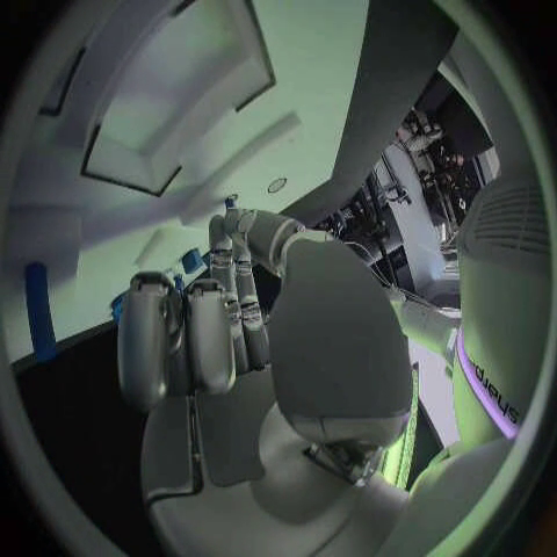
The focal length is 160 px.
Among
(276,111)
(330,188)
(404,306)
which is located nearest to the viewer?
(276,111)

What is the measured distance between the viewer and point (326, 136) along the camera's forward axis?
0.123 metres

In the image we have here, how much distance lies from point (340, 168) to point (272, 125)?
0.181 metres

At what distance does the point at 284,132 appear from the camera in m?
0.094

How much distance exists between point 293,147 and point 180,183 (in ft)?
0.304

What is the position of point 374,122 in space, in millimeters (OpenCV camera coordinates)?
(116, -147, 126)

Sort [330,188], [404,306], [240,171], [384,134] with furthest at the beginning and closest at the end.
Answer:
[404,306] > [330,188] > [384,134] > [240,171]

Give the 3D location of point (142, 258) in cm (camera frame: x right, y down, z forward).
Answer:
(-12.9, -1.7, 11.9)

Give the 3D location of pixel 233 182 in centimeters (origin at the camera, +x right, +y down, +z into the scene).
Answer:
(-3.2, -6.1, 11.2)

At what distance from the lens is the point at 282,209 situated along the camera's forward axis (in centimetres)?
24.1

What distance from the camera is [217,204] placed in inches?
5.00

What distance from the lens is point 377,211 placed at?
1.748 feet

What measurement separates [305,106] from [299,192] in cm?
13.8

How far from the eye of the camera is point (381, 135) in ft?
0.525

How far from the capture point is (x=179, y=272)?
203 millimetres

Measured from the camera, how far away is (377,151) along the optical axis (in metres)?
0.212

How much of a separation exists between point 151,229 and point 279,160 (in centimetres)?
11.6

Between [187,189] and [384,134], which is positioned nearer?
[187,189]

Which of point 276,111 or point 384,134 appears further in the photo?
point 384,134

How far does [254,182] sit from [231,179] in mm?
29

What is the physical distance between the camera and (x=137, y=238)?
95mm

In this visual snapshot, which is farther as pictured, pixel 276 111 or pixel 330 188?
pixel 330 188
